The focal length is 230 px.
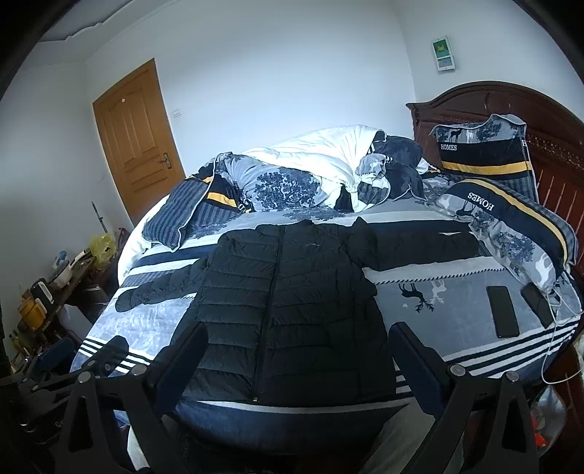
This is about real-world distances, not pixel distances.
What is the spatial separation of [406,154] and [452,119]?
76.2 cm

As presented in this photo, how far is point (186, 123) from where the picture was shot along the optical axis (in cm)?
174.2

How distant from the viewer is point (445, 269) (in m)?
0.56

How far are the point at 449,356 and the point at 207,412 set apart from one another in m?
0.52

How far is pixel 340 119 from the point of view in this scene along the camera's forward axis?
5.858ft

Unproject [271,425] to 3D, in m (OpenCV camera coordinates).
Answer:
(-0.048, 0.322, 0.343)

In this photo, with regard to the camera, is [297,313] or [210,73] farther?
[210,73]

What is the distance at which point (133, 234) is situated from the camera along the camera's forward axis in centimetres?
108.4

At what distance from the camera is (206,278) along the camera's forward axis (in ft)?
2.14

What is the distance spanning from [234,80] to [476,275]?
226.8 cm

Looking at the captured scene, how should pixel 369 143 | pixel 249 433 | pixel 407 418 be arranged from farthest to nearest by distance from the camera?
pixel 369 143 > pixel 249 433 > pixel 407 418

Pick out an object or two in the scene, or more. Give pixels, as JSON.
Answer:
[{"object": "dark wooden headboard", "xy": [475, 106]}]

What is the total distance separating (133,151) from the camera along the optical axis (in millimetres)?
1822

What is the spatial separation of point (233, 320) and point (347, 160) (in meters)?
0.92

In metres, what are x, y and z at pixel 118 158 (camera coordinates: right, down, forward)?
(-2.099, -1.175, 1.831)

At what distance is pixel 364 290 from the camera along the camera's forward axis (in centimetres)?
52.4

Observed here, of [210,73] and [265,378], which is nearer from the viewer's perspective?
[265,378]

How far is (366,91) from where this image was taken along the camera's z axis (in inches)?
63.17
